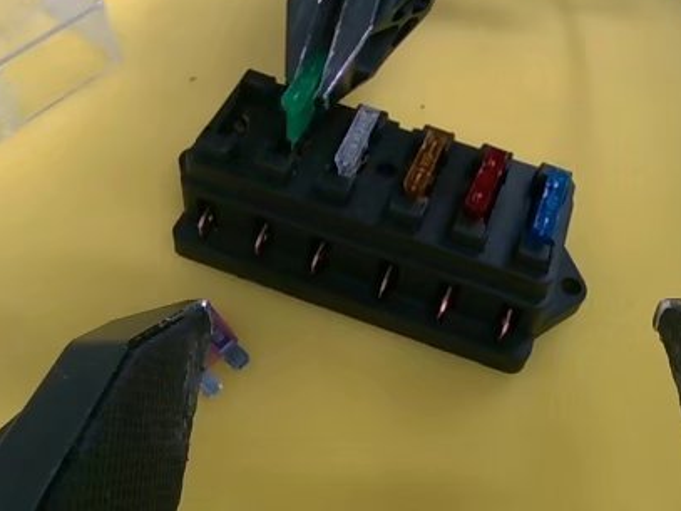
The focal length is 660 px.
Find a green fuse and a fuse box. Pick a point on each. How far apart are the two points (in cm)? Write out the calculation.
Green fuse: at (298, 99), depth ≈ 15.6 cm
Fuse box: at (417, 233), depth ≈ 15.6 cm
Difference in the image plane ≈ 4.2 cm
Depth difference = 15.6 - 15.6 = 0.0 cm
Straight-line distance = √(difference in the image plane² + depth difference²) = √(4.2² + 0.0²) = 4.2 cm
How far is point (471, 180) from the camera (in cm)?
16.5
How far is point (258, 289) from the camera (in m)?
0.176
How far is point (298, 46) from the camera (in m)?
0.155
